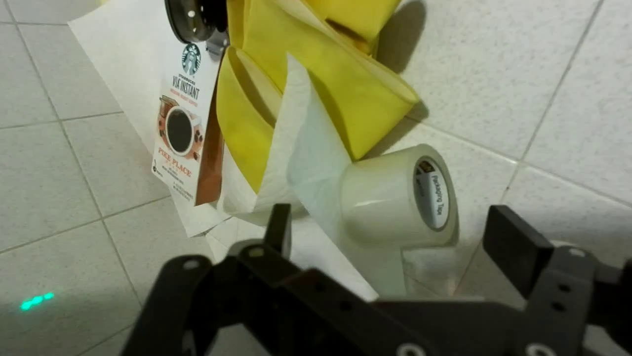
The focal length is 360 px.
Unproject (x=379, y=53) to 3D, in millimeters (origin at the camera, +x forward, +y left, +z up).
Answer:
(232, -39, 81)

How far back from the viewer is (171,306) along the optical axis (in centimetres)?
9.0

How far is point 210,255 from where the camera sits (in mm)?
437

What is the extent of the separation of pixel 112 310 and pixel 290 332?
330 mm

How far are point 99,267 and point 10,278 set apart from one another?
0.067m

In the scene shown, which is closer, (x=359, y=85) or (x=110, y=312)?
(x=359, y=85)

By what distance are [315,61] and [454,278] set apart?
166 millimetres

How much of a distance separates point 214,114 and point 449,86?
0.715 feet

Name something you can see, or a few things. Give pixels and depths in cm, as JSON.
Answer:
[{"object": "creased white paper", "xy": [316, 148], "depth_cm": 20.5}, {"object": "pale-tiled counter", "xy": [486, 68], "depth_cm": 19.6}]

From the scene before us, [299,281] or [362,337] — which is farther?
[299,281]

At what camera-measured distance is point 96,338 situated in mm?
337

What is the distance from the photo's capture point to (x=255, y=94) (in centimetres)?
25.6

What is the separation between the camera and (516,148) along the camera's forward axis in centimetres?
19.7

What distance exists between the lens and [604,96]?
0.168 m

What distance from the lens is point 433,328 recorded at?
0.086 meters

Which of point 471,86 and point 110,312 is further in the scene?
point 110,312

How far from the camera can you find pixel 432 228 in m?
0.197

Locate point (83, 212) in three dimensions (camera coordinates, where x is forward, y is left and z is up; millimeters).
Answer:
(363, 235, -33)
